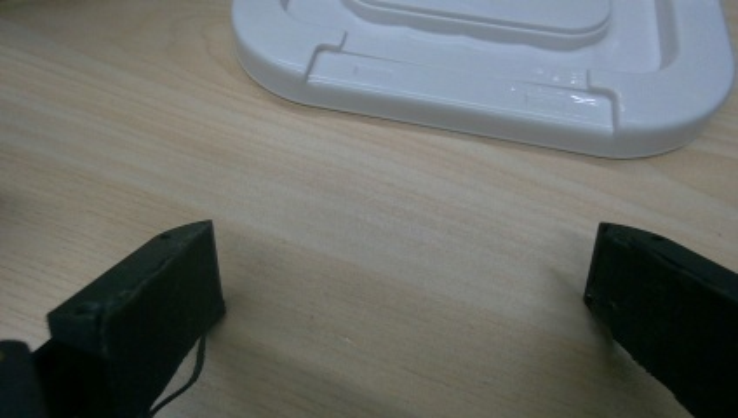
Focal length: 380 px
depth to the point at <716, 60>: 12.0 centimetres
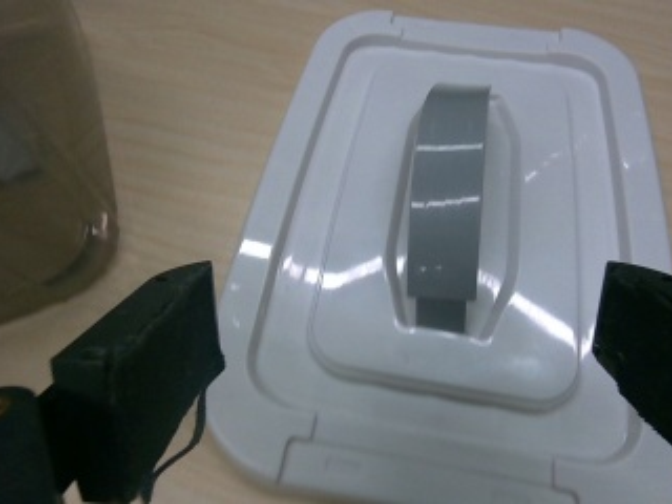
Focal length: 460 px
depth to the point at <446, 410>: 15.7 centimetres
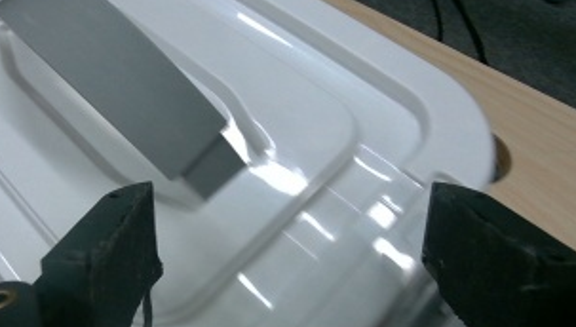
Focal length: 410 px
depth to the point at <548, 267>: 6.7 centimetres
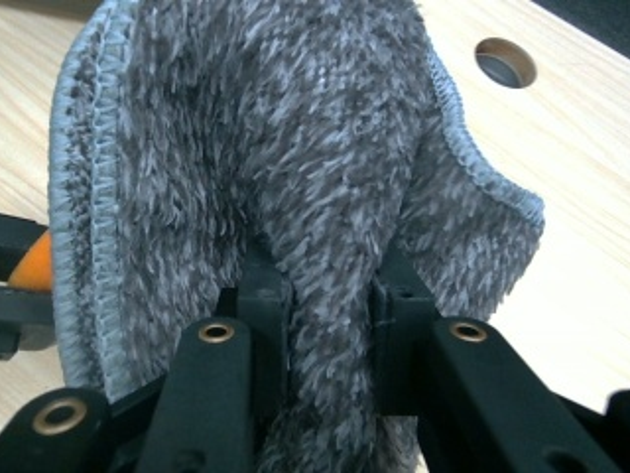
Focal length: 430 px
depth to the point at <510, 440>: 4.8 centimetres
